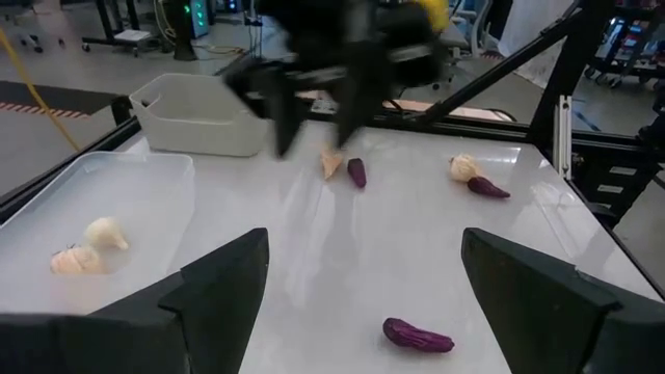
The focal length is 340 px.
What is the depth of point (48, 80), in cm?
289.4
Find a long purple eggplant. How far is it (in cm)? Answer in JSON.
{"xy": [405, 336], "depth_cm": 28.1}
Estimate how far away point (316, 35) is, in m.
0.266
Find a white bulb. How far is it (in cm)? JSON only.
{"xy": [464, 169], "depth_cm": 50.9}
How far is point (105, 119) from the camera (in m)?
2.426
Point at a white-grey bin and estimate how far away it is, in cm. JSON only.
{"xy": [188, 130], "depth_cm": 50.5}
